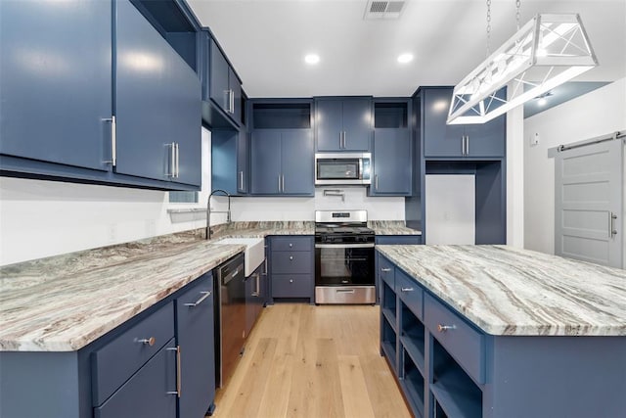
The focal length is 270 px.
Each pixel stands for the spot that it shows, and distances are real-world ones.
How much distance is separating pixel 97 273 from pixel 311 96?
9.85ft

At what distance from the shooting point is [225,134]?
313 cm

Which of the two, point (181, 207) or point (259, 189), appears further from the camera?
point (259, 189)

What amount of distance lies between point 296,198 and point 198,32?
2274 mm

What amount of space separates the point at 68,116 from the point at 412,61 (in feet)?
8.95

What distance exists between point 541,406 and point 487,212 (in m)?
3.18

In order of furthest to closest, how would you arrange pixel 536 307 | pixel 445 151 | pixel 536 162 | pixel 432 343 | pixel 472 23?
1. pixel 536 162
2. pixel 445 151
3. pixel 472 23
4. pixel 432 343
5. pixel 536 307

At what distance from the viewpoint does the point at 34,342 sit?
635 mm

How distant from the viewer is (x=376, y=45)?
2.36 meters

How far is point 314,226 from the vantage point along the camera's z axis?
369cm

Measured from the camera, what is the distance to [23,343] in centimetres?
64

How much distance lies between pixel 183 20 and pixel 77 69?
1.21 meters

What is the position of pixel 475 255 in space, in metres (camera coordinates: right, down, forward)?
(1.04, 0.30, 1.73)

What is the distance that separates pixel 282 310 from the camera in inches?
124

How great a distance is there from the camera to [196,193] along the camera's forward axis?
2.79m

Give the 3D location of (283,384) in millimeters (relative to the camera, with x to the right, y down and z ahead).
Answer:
(-205, 1205, 1856)

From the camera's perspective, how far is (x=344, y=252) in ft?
10.7

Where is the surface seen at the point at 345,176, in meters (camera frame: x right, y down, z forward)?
(0.42, -0.42, 3.47)

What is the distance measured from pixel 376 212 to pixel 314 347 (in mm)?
2089

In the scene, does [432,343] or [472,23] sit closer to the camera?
[432,343]

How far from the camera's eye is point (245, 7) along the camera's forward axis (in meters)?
1.91

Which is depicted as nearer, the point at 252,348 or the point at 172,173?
the point at 172,173

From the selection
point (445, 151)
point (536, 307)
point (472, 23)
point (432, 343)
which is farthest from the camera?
point (445, 151)
